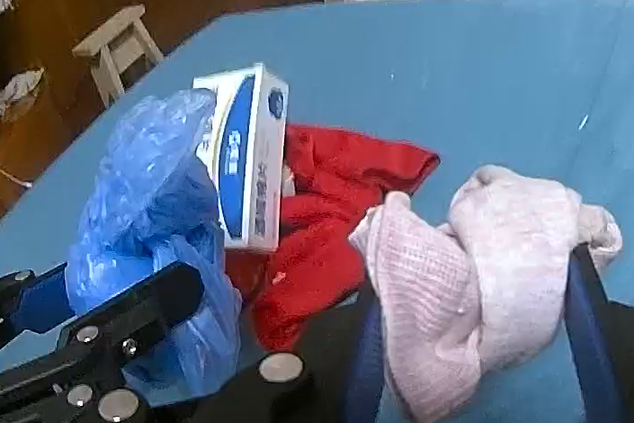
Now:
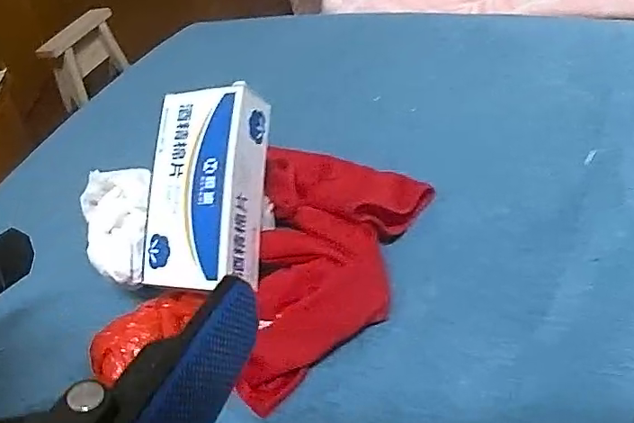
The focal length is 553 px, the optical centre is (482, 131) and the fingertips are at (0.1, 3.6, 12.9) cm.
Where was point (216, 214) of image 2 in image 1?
[239, 181]
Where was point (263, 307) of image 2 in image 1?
[281, 261]
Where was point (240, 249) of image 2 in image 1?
[261, 212]
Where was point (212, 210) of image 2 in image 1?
[236, 178]
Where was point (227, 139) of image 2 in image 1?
[249, 116]
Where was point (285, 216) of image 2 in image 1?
[304, 184]
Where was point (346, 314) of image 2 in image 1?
[355, 266]
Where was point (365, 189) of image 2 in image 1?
[376, 157]
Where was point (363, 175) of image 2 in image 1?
[375, 145]
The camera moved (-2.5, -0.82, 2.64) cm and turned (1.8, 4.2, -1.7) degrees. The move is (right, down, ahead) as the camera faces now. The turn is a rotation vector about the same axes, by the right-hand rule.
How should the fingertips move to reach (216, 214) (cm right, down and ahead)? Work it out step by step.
Same point in image 1: (239, 181)
Lens distortion: too large to triangulate
Depth ≈ 23.8 cm
Right of the camera ≈ -12.6 cm
Down from the camera ≈ 3.9 cm
Offset = (right, down, depth) - fingertips = (-12.6, 3.9, 23.8) - (0.1, 3.6, 12.9) = (-12.7, 0.3, 10.9) cm
Would the fingertips close on that exact spot? no
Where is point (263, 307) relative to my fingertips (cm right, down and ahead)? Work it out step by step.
Same point in image 1: (281, 261)
Lens distortion: too large to triangulate
Depth ≈ 23.3 cm
Right of the camera ≈ -10.2 cm
Down from the camera ≈ 8.2 cm
Offset = (right, down, depth) - fingertips = (-10.2, 8.2, 23.3) - (0.1, 3.6, 12.9) = (-10.3, 4.6, 10.4) cm
Would the fingertips close on that exact spot? no
